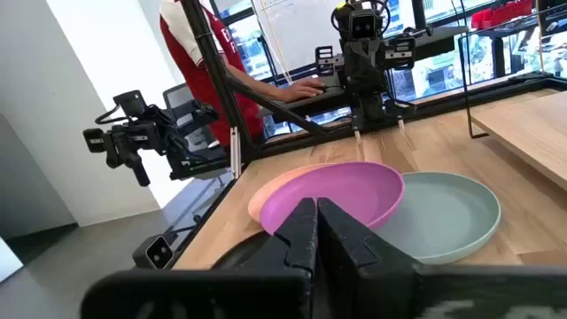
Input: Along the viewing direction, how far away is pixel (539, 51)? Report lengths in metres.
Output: Maybe 2.590 m.
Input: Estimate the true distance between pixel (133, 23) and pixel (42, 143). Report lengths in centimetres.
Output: About 148.7 cm apart.
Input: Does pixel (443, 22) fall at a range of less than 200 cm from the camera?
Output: nope
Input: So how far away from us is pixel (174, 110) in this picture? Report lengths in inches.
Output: 36.4 in, roughly.
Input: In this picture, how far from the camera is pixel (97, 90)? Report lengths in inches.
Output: Roughly 96.8 in from the viewpoint.
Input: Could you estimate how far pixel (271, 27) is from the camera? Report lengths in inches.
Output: Its depth is about 117.5 in.
